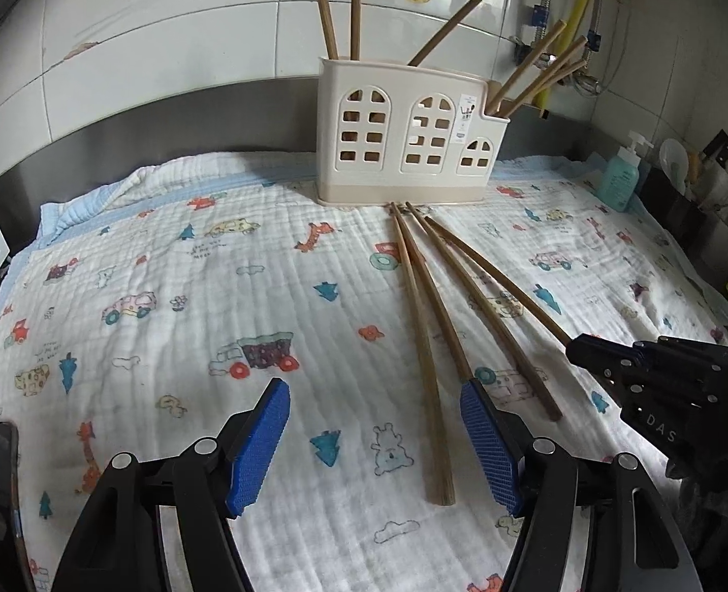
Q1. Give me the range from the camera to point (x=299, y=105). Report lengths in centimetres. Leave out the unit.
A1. 32.4

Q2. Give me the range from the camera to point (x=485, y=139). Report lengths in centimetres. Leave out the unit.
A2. 27.5

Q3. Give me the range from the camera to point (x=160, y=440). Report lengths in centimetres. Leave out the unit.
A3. 12.8

